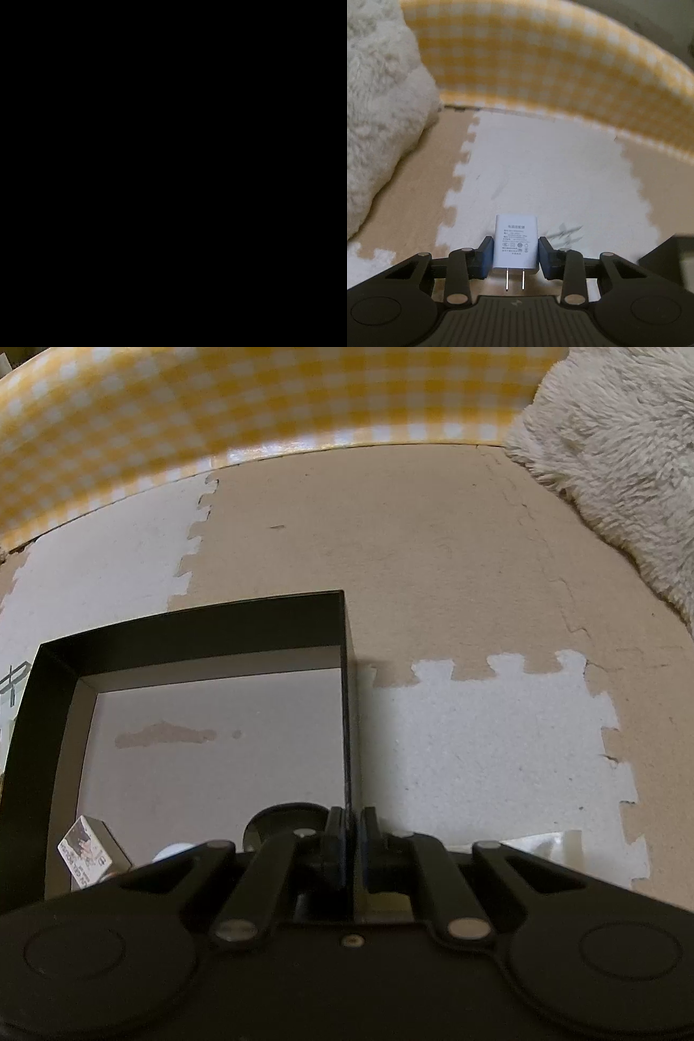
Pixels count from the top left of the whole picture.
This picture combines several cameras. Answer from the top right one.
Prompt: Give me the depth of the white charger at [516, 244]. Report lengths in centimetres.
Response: 13.8 centimetres

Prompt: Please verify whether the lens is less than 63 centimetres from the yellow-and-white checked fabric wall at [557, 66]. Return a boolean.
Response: true

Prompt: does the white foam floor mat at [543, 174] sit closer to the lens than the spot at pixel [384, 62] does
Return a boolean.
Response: false

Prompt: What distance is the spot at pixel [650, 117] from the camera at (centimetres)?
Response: 34.6 centimetres

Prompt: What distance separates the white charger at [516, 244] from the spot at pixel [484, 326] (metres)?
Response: 0.094 metres

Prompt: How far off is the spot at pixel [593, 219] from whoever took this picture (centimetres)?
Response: 23.5 centimetres

